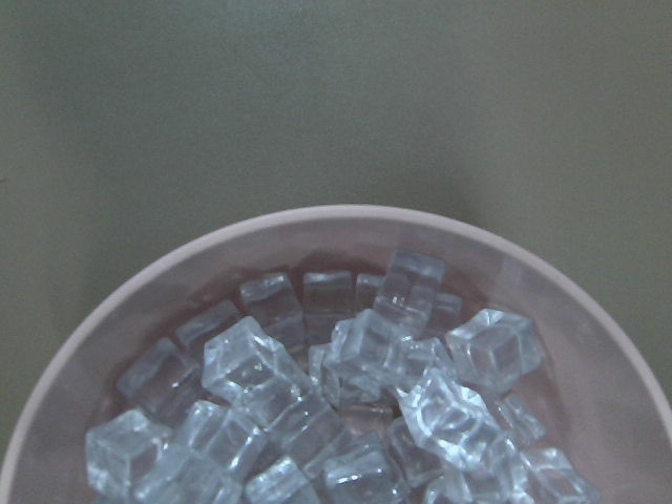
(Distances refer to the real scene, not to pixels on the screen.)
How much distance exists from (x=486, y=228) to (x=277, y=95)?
120 mm

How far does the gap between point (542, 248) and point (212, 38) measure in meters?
0.189

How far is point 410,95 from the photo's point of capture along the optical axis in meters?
0.234

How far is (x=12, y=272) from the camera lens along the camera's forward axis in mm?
231

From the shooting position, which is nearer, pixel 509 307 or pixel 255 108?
pixel 509 307

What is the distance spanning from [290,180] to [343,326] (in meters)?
0.083

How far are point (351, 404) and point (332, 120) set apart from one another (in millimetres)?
131

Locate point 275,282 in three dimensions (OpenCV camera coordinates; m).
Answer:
(-0.024, 0.013, 0.191)

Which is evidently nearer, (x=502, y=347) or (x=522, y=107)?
(x=502, y=347)

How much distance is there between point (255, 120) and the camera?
0.232 meters

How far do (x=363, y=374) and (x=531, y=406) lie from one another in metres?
0.074

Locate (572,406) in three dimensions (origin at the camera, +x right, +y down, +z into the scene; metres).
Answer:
(0.086, 0.057, 0.178)

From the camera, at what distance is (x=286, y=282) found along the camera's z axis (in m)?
0.192

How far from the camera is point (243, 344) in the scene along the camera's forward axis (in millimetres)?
175

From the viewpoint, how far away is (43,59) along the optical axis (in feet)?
0.749

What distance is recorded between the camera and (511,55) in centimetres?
23.5

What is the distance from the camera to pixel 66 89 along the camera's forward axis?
0.229 metres

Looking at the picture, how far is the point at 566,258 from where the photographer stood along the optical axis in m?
0.239

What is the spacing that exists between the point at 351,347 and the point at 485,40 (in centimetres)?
16.2

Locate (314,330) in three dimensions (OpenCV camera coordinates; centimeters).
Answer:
(-0.9, 3.3, 19.8)

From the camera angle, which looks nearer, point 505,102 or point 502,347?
point 502,347
